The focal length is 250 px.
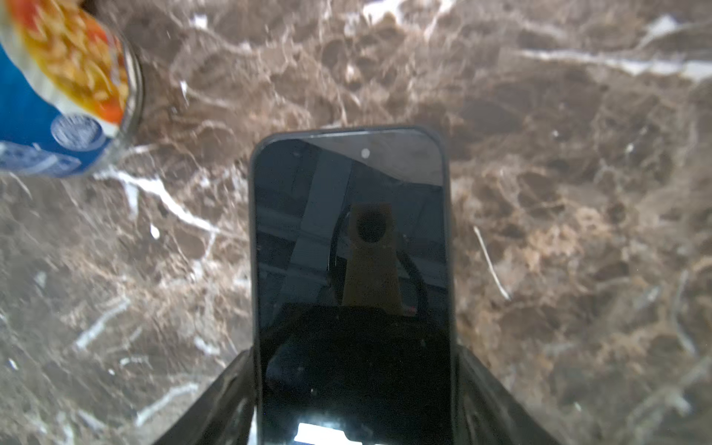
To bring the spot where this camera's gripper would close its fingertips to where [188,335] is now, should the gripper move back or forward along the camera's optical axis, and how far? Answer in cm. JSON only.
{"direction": "forward", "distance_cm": 2.8}

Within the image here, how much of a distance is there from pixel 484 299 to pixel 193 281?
0.437 feet

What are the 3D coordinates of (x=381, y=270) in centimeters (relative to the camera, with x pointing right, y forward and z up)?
(0.9, 8.9, -1.7)

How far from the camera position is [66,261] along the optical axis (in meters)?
0.141

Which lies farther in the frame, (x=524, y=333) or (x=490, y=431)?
(x=524, y=333)

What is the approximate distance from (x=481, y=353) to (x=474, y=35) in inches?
4.72

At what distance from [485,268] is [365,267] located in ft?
0.157

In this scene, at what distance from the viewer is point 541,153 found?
9.5 centimetres

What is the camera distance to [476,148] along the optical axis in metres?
0.100

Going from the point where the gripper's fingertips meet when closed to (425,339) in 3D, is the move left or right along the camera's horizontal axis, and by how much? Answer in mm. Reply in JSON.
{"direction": "right", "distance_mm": 25}

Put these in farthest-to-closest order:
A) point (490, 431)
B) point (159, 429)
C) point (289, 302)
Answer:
point (159, 429)
point (289, 302)
point (490, 431)

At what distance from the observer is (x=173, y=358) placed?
0.123 meters

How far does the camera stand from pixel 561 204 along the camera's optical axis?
9.3cm

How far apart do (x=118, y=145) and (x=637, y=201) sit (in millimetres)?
233

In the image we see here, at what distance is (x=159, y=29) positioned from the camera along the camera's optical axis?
5.34 inches

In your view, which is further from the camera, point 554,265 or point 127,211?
point 127,211

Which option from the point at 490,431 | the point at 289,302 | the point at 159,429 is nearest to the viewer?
the point at 490,431

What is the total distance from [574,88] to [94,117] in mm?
209

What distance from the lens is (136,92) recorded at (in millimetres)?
132

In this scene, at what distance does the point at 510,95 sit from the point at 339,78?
0.236ft

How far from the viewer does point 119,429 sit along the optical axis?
0.128m

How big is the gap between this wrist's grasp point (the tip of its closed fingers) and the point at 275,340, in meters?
0.030

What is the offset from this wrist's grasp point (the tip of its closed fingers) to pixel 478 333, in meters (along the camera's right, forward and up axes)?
(0.048, 0.002, 0.010)

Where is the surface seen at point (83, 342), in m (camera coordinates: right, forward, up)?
(-0.149, 0.136, -0.062)

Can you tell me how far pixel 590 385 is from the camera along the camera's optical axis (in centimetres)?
8.8

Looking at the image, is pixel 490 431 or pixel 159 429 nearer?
pixel 490 431

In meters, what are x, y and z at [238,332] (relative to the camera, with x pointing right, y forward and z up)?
(-0.056, 0.117, -0.049)
